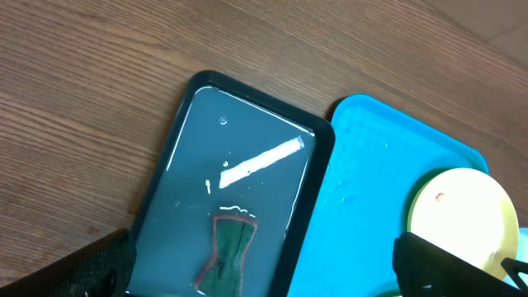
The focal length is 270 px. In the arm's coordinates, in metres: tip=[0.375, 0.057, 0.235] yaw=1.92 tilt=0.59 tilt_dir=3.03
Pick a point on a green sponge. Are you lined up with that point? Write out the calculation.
Green sponge: pixel (219, 284)
Going straight down, the gripper lands at: (207, 190)
Error right in the picture ≈ 0.015 m
Error up in the picture ≈ -0.108 m
Picture right, in the arm's axes = (cos(yaw), sin(yaw)) = (cos(1.92), sin(1.92)) = (-0.342, 0.940)
Picture up, in the arm's axes = (-sin(yaw), cos(yaw)) = (-0.940, -0.342)
Move = error right × picture right + error up × picture up = 0.015 × (-0.342, 0.940) + (-0.108) × (-0.940, -0.342) = (0.096, 0.051) m
Goal = tip + move = (0.375, 0.057) + (0.096, 0.051) = (0.471, 0.108) m
Distance to move = √(0.096² + 0.051²) = 0.109 m
Lined up (within 0.02 m)? 0.109 ≥ 0.02, so no
